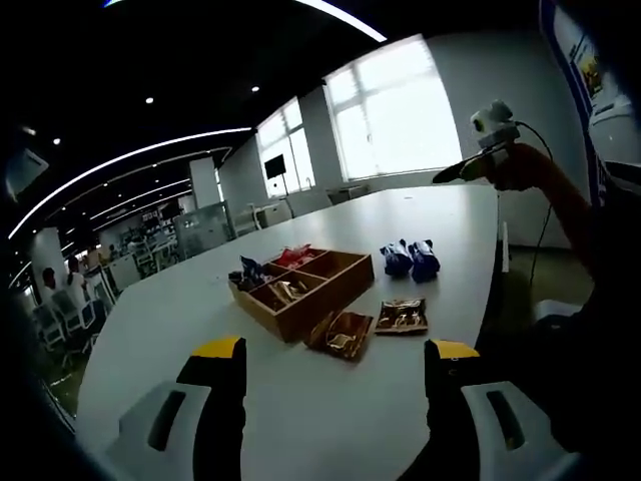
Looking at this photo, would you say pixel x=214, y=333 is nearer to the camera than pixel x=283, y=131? yes
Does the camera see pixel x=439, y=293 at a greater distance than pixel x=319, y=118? no
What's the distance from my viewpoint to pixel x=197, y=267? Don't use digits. seventy-three centimetres
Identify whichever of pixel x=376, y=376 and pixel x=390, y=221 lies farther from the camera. pixel x=390, y=221
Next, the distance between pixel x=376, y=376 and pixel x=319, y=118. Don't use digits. three hundred forty-five centimetres
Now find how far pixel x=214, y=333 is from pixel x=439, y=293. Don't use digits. thirty-seven centimetres
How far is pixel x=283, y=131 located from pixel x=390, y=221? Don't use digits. three hundred seventy-six centimetres
